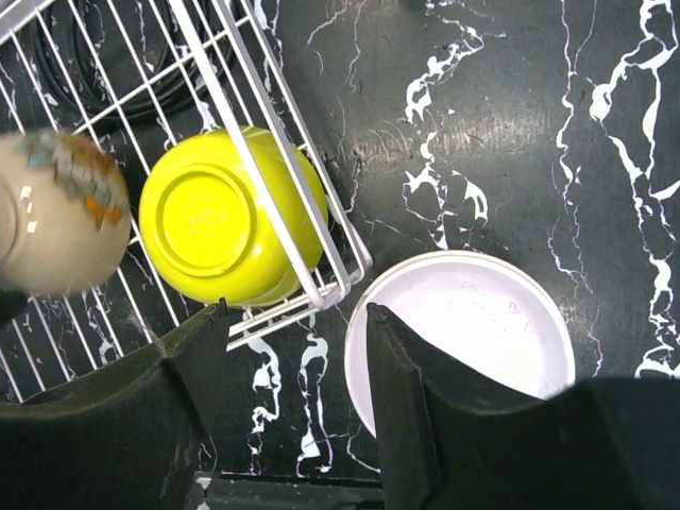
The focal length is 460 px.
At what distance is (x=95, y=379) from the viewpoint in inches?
3.22

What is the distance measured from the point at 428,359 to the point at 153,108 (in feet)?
1.039

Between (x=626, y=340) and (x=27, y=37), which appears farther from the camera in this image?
(x=27, y=37)

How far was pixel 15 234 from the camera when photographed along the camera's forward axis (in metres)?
0.253

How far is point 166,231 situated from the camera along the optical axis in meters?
0.247

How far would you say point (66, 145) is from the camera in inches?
10.75

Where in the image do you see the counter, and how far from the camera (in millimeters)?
(526, 128), 288 millimeters

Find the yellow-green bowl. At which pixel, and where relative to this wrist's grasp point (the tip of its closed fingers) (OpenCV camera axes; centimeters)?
(211, 217), offset (-5.2, -3.9, 9.0)

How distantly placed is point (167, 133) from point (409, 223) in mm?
191

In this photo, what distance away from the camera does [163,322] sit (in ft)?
1.177

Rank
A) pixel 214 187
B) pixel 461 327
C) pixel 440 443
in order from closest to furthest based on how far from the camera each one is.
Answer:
1. pixel 440 443
2. pixel 214 187
3. pixel 461 327

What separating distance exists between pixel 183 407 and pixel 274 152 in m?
0.175

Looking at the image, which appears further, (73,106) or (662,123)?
(73,106)

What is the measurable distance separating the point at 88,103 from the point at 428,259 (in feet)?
0.956

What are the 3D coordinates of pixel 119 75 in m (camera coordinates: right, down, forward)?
(-0.168, -0.136, 0.342)

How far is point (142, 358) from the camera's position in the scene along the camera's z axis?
9.4cm

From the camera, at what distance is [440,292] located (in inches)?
10.10

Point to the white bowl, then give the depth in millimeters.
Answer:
(477, 329), 262 millimeters

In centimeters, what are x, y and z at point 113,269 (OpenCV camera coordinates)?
(-15.4, 1.0, 30.5)

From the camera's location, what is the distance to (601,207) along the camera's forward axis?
284mm
